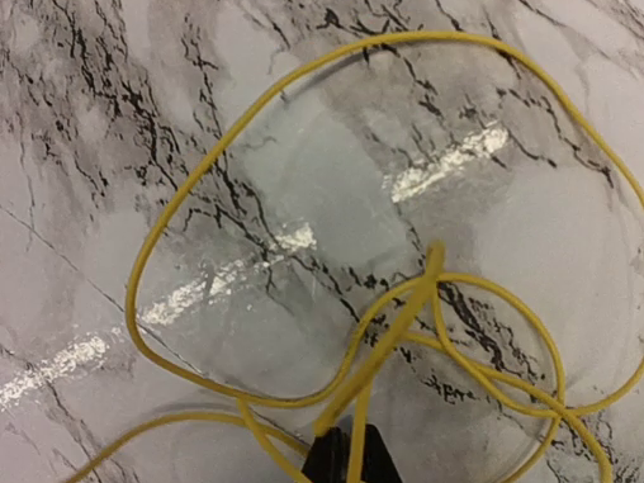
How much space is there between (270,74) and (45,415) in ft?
0.37

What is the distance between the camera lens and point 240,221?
0.314ft

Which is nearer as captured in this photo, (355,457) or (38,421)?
(355,457)

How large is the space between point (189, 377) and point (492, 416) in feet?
0.24

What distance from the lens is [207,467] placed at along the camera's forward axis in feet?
0.33

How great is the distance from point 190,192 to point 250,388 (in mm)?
47

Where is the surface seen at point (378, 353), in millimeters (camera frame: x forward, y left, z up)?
(95, -12, -25)

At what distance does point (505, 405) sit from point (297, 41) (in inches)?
3.88

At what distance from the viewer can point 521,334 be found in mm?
93

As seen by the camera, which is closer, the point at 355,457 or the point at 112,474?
the point at 355,457

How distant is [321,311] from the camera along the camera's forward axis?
0.10 meters

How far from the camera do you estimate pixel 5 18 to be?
0.10 m

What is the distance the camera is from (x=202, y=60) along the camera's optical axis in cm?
9.5

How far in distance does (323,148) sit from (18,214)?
0.278ft

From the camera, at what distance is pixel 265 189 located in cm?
9.5

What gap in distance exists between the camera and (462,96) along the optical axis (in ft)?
0.30

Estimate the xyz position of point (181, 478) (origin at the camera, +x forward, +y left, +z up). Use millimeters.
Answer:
(100, 37, -62)

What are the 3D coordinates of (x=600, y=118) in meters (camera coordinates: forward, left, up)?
(0.089, -0.068, 0.030)

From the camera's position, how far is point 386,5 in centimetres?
9.1

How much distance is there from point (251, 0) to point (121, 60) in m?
0.04
